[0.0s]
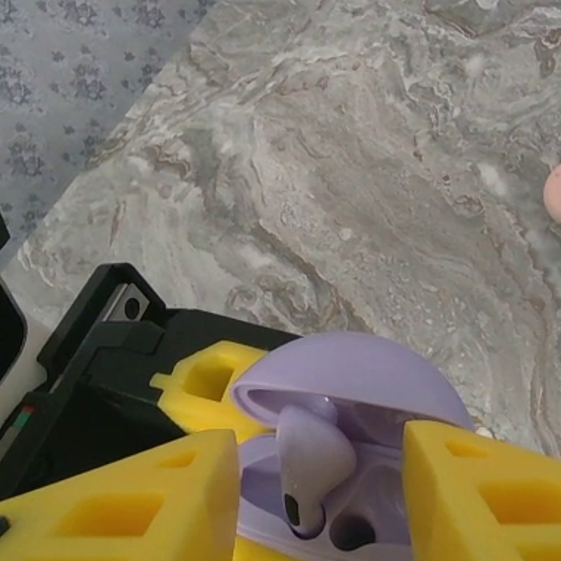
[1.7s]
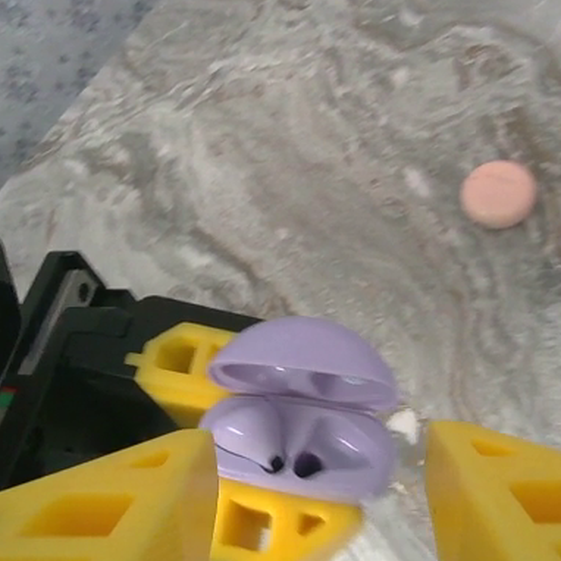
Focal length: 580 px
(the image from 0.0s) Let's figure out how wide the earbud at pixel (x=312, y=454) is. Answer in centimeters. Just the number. 1.4
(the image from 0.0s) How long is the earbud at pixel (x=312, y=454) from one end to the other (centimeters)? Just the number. 2.3
